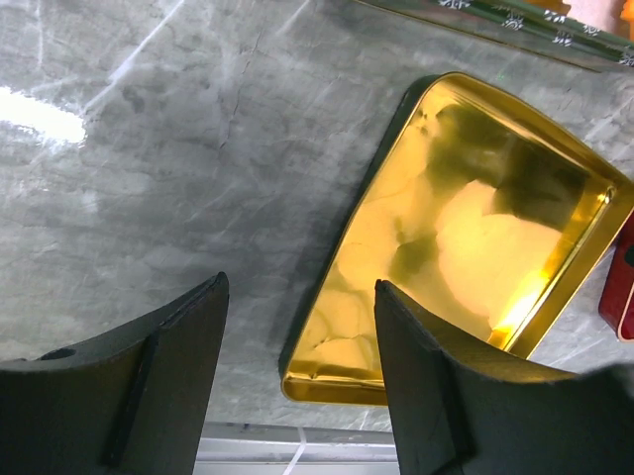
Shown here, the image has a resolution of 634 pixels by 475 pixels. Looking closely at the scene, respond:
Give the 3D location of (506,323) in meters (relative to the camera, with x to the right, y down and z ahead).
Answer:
(0.129, 0.056, 0.261)

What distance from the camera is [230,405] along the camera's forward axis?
0.208m

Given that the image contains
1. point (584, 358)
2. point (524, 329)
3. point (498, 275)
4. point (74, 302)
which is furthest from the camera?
point (584, 358)

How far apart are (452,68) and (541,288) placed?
167 millimetres

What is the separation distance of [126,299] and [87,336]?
2.4 centimetres

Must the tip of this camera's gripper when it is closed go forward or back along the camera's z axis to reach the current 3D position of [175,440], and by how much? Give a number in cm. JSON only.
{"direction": "back", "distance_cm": 5.1}

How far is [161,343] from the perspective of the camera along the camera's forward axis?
0.288 ft

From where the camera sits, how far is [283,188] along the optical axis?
0.163 metres

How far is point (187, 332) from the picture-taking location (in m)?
0.105

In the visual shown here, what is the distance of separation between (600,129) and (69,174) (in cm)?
26.0

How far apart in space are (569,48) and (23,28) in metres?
0.177

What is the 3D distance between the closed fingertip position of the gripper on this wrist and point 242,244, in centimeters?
3.6

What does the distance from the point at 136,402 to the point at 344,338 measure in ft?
0.487

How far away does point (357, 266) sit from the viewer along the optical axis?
0.636 ft

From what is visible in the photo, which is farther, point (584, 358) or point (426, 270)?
point (584, 358)

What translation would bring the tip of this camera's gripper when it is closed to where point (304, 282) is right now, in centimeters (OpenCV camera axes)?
(0.1, 0.3, 3.9)

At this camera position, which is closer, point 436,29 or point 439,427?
point 439,427

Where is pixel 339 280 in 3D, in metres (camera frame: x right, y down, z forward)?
(0.012, 0.020, 0.193)

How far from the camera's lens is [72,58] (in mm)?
120

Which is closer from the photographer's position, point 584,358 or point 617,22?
point 617,22

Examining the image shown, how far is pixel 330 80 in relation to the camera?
150 millimetres

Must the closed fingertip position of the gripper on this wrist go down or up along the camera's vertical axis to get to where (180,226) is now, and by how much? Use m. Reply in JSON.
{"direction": "up", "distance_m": 0.023}

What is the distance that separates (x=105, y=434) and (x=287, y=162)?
0.381ft

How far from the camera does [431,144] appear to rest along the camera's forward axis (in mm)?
176

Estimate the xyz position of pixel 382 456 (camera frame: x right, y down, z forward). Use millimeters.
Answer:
(50, 160, 283)

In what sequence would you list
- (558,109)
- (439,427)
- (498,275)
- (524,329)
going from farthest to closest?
1. (524,329)
2. (498,275)
3. (558,109)
4. (439,427)

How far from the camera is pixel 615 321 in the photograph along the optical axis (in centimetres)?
28.1
